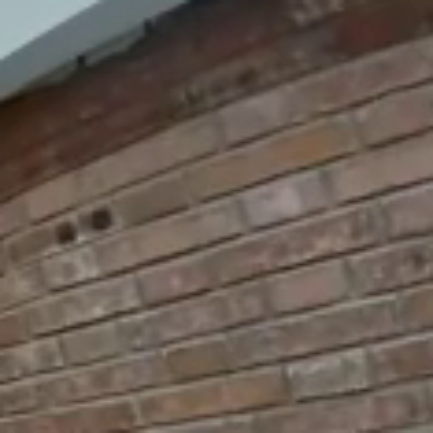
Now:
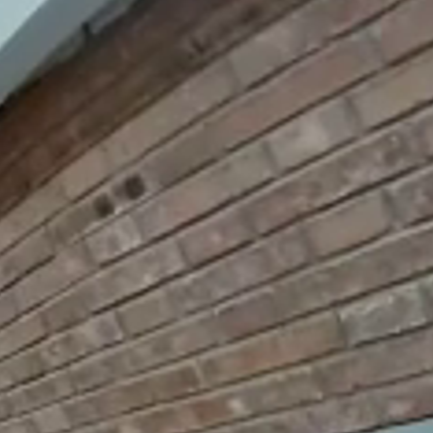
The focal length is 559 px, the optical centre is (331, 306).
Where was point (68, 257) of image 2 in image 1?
[19, 276]
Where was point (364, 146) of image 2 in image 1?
[333, 217]
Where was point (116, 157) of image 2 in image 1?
[87, 187]
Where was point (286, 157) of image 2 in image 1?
[258, 215]
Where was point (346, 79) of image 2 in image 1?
[326, 154]
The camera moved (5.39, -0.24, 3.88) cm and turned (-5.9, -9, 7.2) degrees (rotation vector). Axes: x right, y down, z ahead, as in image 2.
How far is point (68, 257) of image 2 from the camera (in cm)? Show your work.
Same point in image 1: (19, 276)
Lens distortion: too large to triangulate
Estimated depth ≈ 87.0 cm
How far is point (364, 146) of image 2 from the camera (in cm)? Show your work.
Same point in image 1: (333, 217)
Lens distortion: small
Without the rotation = (333, 217) rotated by (5.9, 9, -7.2) degrees = (407, 150)
Parallax in x = 407 − 364 = 43 px
Pixels from centre = 407 − 331 = 76 px
Depth = (focal length × move right − pixels from centre × move ahead) / parallax = (559 × 5.39 − 76 × 3.88) / 43 = (3013.01 − 294.88) / 43 = 2718.13 / 43 = 63.2 cm
